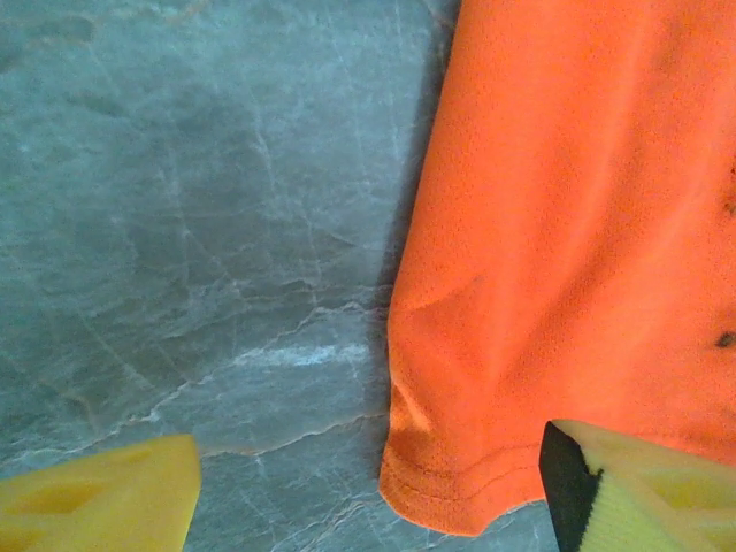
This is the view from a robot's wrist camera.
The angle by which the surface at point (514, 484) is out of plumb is 58 degrees.
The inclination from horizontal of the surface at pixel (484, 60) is 3 degrees.
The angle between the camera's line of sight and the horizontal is 63 degrees.
